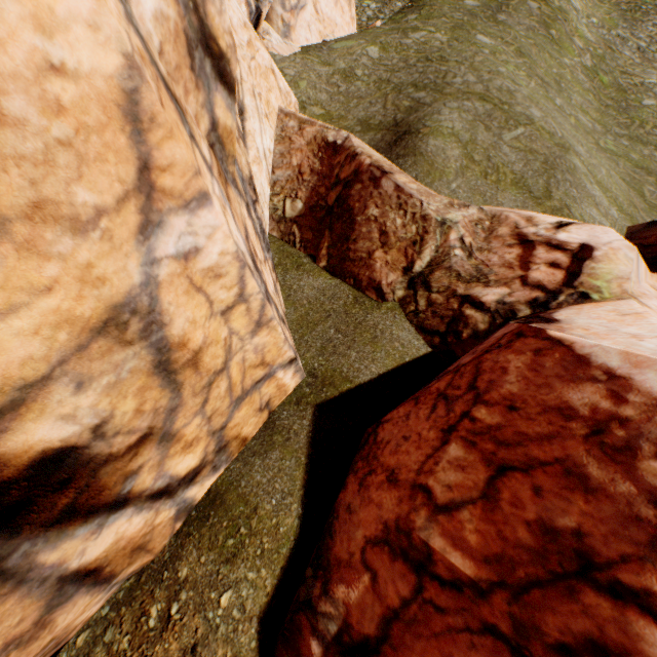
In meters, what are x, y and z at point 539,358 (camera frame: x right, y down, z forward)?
(3.01, 0.43, 4.69)

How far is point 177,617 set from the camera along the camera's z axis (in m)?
4.91

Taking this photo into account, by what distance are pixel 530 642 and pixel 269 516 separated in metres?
3.93

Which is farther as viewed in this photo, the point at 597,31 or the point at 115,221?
the point at 597,31

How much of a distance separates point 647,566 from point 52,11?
675 cm

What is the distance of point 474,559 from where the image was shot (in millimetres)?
3732

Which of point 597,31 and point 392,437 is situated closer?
point 392,437

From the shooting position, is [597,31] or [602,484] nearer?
[602,484]

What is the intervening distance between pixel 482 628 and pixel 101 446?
186 inches

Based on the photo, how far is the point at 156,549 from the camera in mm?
5660

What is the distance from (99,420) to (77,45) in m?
3.59

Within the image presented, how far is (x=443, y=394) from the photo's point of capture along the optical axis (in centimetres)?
553

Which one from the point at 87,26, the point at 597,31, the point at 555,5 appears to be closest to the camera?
the point at 87,26

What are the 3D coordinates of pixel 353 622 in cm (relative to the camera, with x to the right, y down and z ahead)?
(32, 374, 418)

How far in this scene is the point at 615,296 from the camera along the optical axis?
6.95 meters

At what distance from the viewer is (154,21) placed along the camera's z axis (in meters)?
3.81

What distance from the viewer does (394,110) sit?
47.0 ft

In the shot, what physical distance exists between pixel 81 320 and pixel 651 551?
5695 mm

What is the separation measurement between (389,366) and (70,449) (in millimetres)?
5968

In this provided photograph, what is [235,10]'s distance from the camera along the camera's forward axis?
10734mm

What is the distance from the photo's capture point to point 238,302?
5.35m

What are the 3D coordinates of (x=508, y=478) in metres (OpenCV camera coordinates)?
(2.20, 1.84, 4.02)

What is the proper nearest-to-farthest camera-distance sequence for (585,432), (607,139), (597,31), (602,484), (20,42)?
1. (20,42)
2. (602,484)
3. (585,432)
4. (607,139)
5. (597,31)
